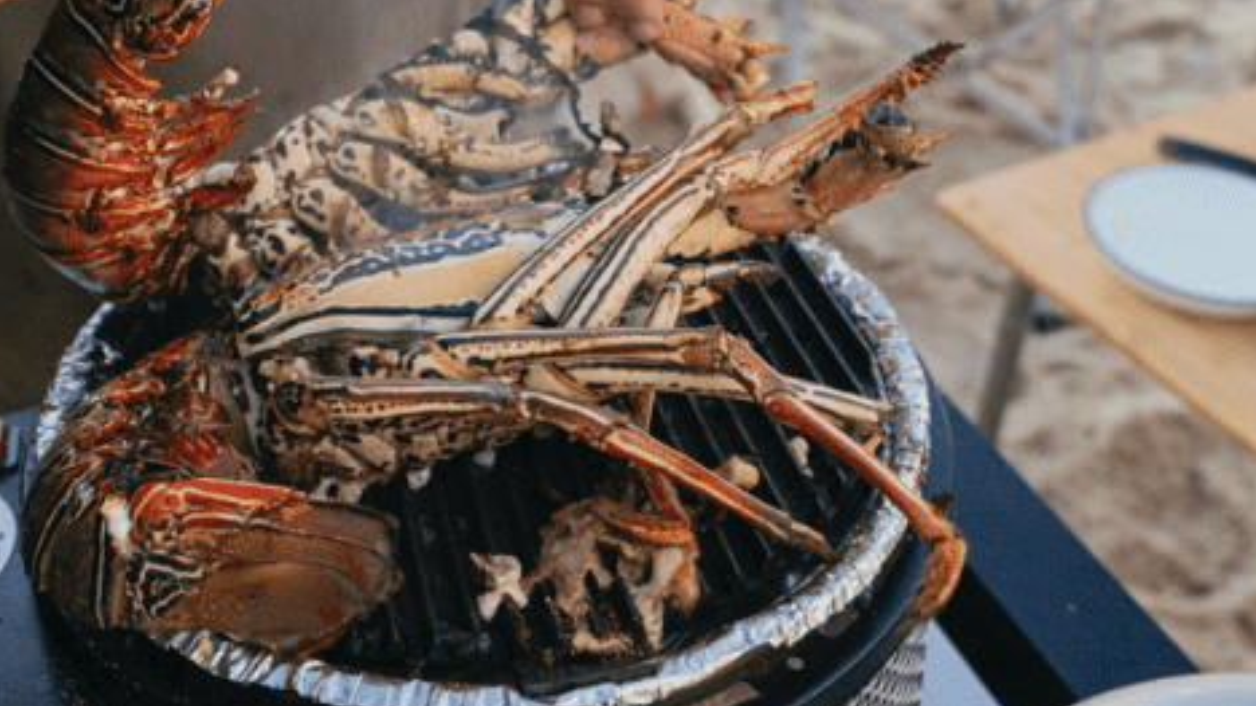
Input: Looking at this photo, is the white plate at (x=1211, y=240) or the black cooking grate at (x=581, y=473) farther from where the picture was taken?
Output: the white plate
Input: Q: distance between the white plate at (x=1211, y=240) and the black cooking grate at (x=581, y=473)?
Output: approx. 35.0 inches
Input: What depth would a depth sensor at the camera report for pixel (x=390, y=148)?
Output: approx. 30.4 inches
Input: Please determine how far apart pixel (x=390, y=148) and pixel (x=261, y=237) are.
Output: approx. 3.0 inches
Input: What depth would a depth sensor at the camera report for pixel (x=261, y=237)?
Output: approx. 28.7 inches
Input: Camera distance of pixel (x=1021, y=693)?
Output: approx. 30.0 inches
